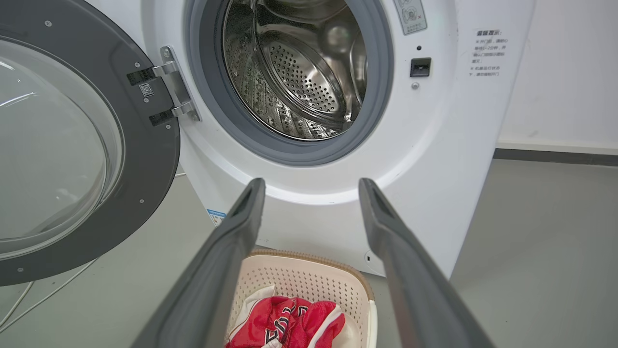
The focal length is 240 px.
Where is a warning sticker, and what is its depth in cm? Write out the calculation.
Location: (490, 50)
Opposite edges: (485, 77), (493, 29)
Span in the image = √((493 - 485)² + (77 - 29)²) = 49 px
Real span ≈ 4.7 cm
Distance = focal length · real span / span in the image = 240 · 4.7 / 49 = 23.0 cm
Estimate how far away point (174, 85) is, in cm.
44.2
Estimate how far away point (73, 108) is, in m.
0.336
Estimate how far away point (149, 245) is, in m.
0.811
